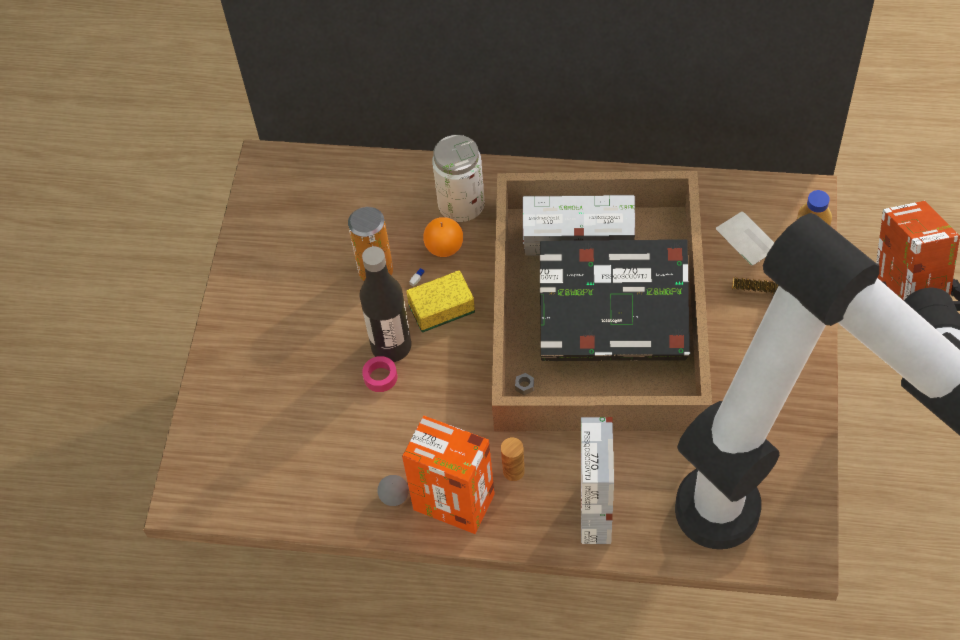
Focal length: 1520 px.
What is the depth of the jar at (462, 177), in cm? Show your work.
Actual span ≈ 7.0 cm
Opposite edges: (435, 181), (482, 175)
Span in pixels = √((482 - 435)² + (181 - 175)²) = 47 px
Depth = focal length × actual span / span in pixels = 1520 × 7.0 / 47 = 226.4 cm
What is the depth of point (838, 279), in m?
1.630
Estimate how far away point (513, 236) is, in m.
2.313
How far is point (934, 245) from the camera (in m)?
1.919
